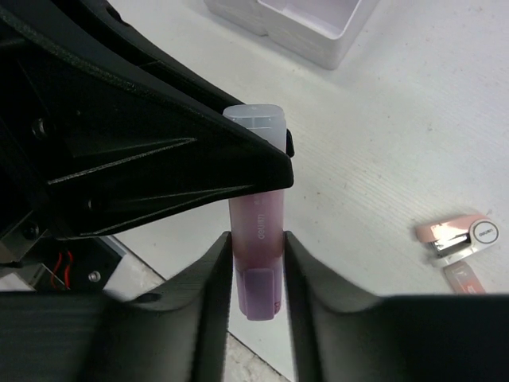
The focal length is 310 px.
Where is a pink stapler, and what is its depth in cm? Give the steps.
Position in the image: (456, 238)
Opposite edges: (454, 218), (463, 258)
Size in pixels = √((463 - 454)² + (258 - 218)²) = 41 px
True size ≈ 3.8 cm
Distance from the camera = focal length · true size / size in pixels = 310 · 3.8 / 41 = 28.7 cm
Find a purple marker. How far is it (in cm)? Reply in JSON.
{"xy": [255, 214], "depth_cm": 12.6}
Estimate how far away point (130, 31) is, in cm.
11.2
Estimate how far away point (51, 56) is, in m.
0.082
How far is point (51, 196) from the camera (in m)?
0.098
